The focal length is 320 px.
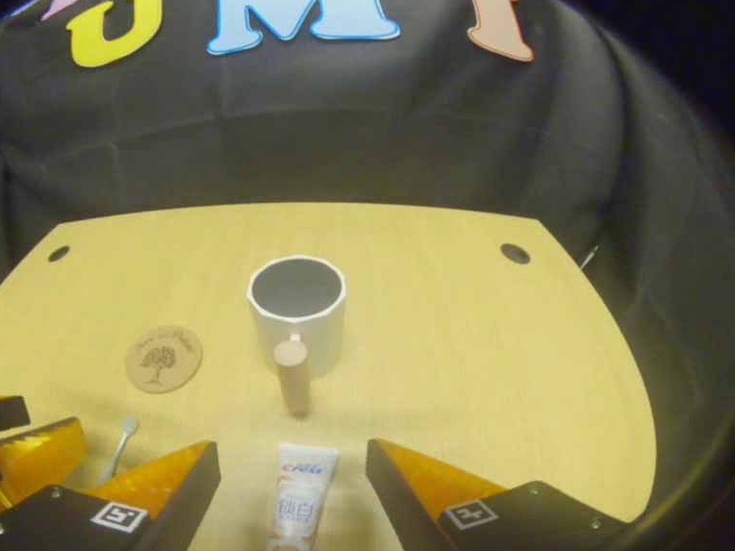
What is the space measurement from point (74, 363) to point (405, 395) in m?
0.37

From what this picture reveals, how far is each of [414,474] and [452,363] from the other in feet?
0.68

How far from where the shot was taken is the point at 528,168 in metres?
0.56

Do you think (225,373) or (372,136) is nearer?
(225,373)

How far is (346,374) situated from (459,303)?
17.6 centimetres

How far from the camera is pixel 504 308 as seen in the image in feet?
1.21

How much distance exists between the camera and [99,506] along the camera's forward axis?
0.124 ft

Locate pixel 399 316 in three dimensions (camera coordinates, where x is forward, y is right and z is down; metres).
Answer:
(0.344, 0.037, 0.051)

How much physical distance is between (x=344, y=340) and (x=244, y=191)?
44.5cm

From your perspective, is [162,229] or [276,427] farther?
[162,229]

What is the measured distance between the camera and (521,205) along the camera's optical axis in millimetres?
614

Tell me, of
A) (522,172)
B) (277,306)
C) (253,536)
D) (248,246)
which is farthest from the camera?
(522,172)

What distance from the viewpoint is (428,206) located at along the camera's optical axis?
61.9 cm

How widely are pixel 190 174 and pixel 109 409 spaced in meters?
0.54

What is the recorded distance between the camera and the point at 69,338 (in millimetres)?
248

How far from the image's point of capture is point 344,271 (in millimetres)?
406

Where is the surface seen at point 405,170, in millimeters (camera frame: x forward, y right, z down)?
(571, 82, -230)

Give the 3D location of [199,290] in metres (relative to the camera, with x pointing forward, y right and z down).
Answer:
(0.349, -0.210, 0.019)

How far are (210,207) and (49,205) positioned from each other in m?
0.51

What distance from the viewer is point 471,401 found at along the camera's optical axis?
26.0 cm

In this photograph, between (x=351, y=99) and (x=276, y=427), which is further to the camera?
(x=351, y=99)

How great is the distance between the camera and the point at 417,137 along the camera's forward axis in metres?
0.53

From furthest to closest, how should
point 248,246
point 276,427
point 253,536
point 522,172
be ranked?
point 522,172, point 248,246, point 276,427, point 253,536
